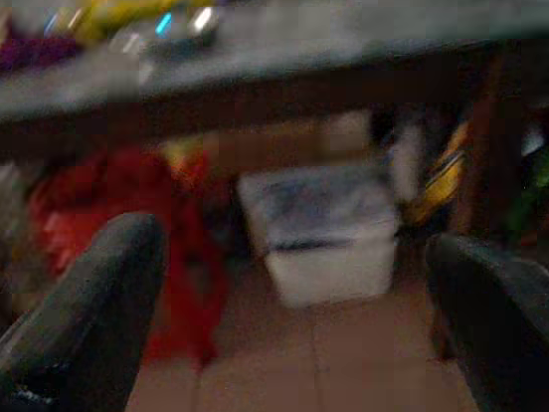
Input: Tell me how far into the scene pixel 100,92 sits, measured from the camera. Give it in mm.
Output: 468 millimeters.
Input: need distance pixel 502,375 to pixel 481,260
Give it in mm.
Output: 22 millimeters.
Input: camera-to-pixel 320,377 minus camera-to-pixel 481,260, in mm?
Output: 798 millimeters.
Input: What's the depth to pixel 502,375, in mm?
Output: 73 millimeters.
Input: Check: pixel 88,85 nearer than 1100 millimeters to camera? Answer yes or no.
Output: Yes.
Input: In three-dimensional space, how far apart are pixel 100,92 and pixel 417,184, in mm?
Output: 757 millimeters.
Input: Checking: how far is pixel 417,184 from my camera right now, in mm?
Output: 980 millimeters.
